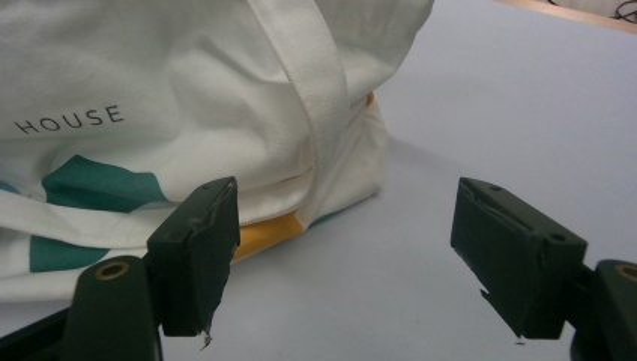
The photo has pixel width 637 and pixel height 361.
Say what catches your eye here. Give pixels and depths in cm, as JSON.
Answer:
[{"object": "cream strap", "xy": [316, 83], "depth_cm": 13.1}, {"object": "bag", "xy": [152, 98], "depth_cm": 18.4}]

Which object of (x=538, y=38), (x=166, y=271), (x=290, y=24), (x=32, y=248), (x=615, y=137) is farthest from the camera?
(x=538, y=38)

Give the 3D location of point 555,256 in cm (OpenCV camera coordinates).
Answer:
(4.8, 1.5, 6.6)

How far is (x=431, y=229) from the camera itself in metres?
0.203

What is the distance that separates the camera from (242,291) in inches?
7.32

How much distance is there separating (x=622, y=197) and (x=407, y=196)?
0.138m

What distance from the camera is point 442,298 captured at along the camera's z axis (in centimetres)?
18.1

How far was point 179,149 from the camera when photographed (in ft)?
0.617

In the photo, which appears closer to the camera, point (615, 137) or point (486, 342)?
point (486, 342)

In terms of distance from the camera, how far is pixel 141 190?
0.189 meters

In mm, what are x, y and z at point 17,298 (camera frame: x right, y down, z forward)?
(-159, 63, 172)

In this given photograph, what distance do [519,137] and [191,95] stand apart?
0.741 feet

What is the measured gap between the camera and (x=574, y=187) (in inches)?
8.48

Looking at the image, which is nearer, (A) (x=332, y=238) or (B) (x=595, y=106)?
(A) (x=332, y=238)

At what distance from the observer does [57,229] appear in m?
0.190

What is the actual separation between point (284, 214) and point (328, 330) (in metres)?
0.067

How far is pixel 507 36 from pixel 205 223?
33.6cm

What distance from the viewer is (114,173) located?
19.6cm
